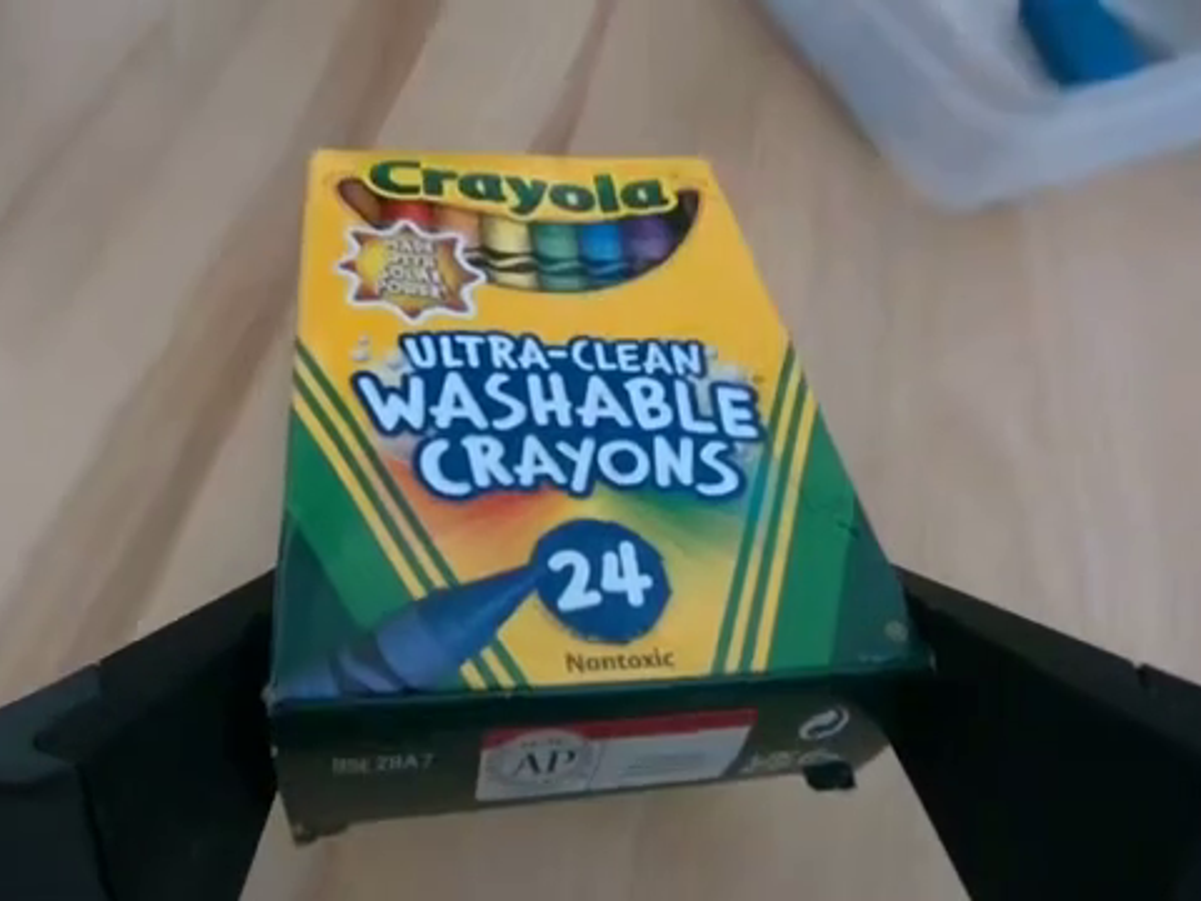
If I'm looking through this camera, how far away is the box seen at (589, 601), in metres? 0.086 metres
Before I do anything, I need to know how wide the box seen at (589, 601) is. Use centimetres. 6.6 centimetres
